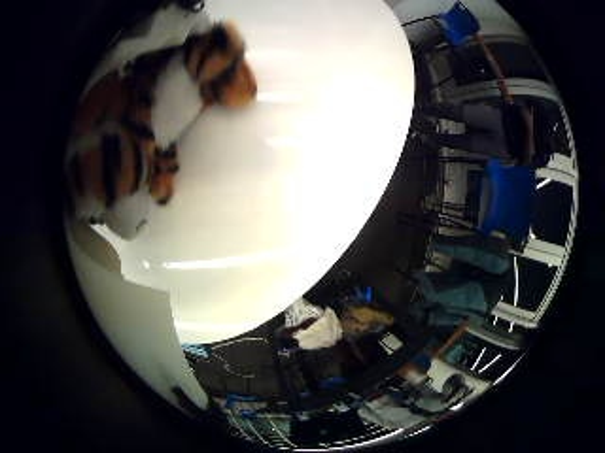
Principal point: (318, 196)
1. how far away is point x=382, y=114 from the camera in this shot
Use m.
0.130 m.
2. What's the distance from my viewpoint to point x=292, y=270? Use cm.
11.3 cm.
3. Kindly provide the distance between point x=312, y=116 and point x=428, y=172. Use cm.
191.1 cm.
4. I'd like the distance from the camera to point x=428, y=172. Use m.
1.447 m.
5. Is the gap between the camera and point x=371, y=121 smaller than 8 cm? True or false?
False.
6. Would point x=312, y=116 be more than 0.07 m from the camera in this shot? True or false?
True.
